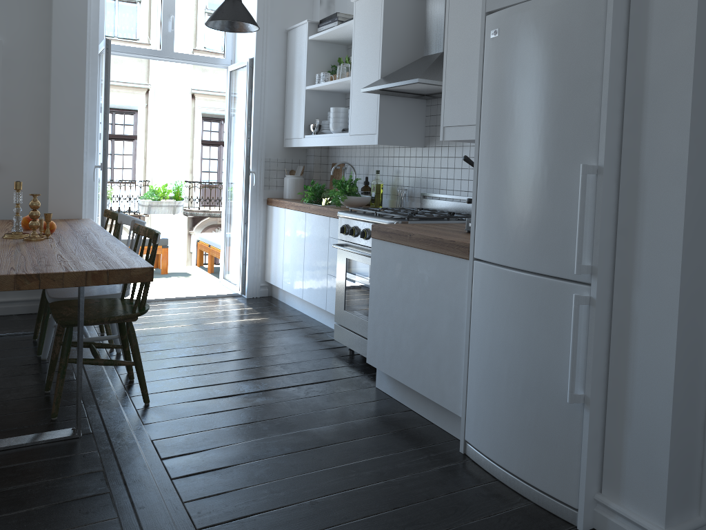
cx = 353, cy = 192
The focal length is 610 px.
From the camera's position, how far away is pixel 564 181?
2069 millimetres

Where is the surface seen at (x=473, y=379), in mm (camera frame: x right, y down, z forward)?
(489, 760, 2467)

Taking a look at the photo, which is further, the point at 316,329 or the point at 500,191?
the point at 316,329

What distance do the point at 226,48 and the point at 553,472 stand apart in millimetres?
4572

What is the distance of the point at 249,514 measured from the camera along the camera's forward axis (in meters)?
2.02

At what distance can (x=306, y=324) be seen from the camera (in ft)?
14.8

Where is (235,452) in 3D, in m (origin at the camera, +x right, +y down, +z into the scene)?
(-0.47, 1.05, 2.45)

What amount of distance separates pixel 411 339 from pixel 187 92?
446 inches

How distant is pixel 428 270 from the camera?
2759 mm

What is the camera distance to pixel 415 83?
3.43m

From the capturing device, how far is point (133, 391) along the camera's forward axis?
3052 mm

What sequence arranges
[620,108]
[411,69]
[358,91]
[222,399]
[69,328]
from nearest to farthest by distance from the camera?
[620,108] < [69,328] < [222,399] < [411,69] < [358,91]

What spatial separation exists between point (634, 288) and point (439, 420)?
4.04ft

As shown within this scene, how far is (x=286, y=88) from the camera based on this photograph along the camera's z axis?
5360 millimetres

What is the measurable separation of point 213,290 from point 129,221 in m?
1.99

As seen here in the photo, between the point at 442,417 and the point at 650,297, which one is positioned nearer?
the point at 650,297

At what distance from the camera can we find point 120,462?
7.62 ft

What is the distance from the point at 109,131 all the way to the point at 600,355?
12.2m

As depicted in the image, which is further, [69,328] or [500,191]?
[69,328]

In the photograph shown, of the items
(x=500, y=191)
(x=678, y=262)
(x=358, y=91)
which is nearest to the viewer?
(x=678, y=262)

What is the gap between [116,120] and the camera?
12631 millimetres

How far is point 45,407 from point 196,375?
0.76 meters

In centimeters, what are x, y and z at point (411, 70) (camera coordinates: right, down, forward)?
(35, -75, 370)
